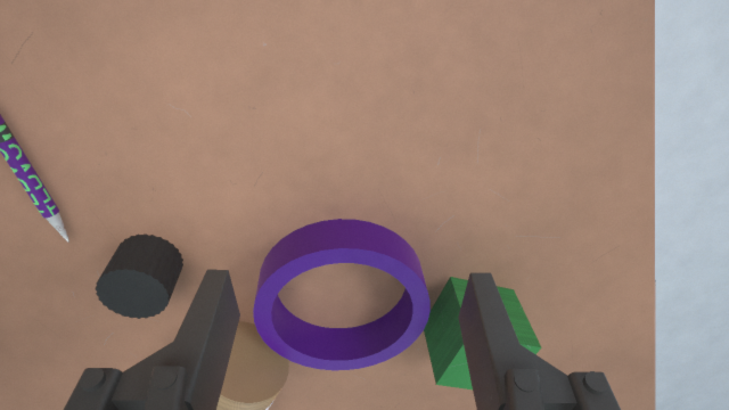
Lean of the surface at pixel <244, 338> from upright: 0 degrees
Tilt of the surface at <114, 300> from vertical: 90 degrees
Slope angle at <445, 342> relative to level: 90 degrees
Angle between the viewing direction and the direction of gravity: 35 degrees
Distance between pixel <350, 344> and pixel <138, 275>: 13 centimetres
